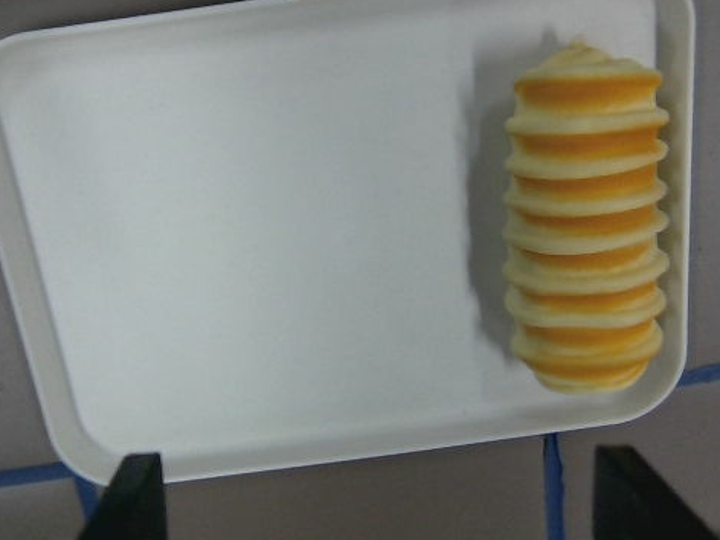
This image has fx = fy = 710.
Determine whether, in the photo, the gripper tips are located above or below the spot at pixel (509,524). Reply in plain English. In the photo, the gripper tips are above the spot at pixel (509,524).
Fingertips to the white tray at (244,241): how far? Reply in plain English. Distance from the fingertips to the white tray at (244,241): 7.1 inches.
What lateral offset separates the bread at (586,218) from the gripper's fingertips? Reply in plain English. Centering the tool tip on the bread at (586,218) calls for a sideways translation of 3.7 inches right.
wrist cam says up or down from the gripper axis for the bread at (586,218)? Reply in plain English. In the camera picture, the jaws need to travel toward the bread at (586,218) by going up.
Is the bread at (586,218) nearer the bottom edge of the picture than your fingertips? No.
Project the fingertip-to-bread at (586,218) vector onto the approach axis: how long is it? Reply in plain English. The axial distance from the jaws to the bread at (586,218) is 5.1 inches.
